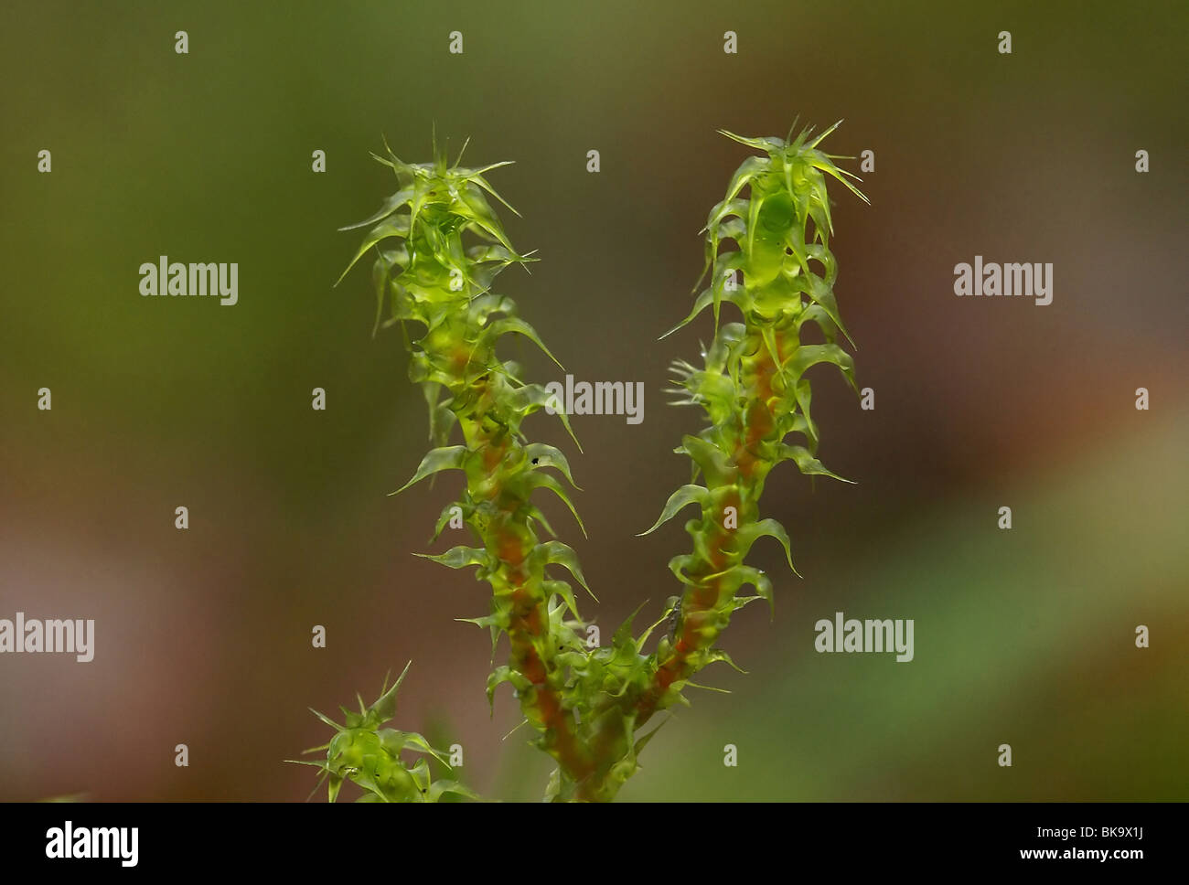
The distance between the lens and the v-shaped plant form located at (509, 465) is 0.03 m.
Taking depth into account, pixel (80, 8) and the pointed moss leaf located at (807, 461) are 0.03 m apart.
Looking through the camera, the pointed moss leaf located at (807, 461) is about 0.03 m away.
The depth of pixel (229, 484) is 0.04 m.
